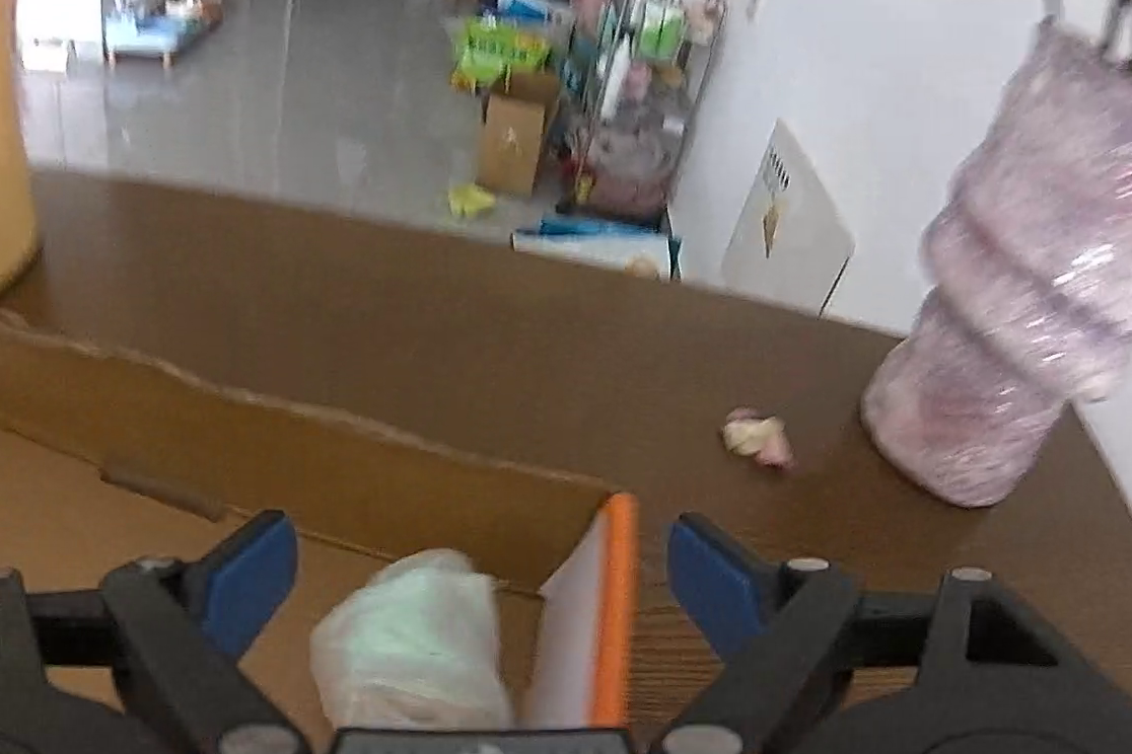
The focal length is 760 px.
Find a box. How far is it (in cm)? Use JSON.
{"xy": [519, 110], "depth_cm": 189.9}
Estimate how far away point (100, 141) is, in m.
2.060
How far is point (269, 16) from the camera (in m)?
3.048
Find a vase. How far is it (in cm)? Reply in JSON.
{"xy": [1060, 248], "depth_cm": 25.7}
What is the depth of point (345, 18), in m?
3.134
